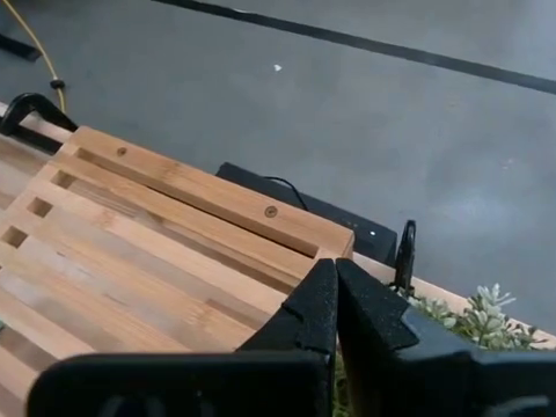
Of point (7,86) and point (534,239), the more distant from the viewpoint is point (7,86).
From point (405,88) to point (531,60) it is 0.55m.
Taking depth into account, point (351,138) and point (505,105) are 0.63m apart.
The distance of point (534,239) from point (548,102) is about 0.61m.
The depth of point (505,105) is 1.45m.
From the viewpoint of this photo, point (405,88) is 1.60m away.
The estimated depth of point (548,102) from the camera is 1.42m.
